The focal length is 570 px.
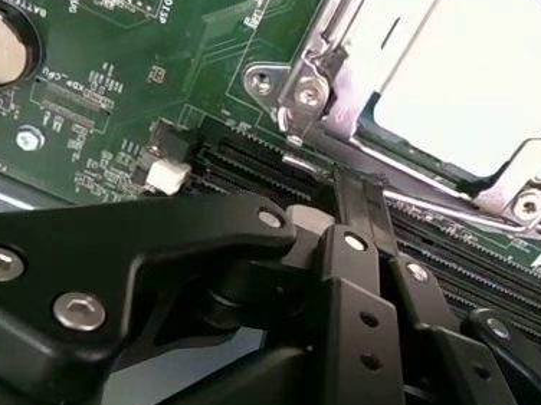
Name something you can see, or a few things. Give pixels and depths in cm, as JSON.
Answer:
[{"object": "cpu cover", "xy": [341, 20], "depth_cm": 13.8}]

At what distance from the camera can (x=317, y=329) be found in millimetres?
89

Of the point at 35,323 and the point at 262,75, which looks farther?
the point at 262,75

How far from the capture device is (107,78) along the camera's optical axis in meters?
0.158

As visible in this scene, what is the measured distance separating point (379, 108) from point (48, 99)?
0.298 ft

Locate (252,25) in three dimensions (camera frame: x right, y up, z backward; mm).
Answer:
(-4, 44, -146)

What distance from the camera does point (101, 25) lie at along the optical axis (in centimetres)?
15.1

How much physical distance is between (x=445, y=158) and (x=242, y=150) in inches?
2.17

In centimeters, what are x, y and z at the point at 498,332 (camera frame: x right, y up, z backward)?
(4.6, -2.6, -11.0)

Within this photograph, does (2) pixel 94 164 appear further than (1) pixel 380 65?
Yes

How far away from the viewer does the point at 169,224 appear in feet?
0.313

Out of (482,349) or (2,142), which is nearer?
(482,349)

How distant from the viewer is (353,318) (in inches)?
3.47

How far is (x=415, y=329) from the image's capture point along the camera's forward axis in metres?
0.102

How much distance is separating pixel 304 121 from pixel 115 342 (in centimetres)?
9.5

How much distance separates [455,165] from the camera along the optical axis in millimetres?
152

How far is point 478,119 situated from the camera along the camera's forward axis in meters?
0.144

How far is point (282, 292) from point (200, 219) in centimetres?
2.2
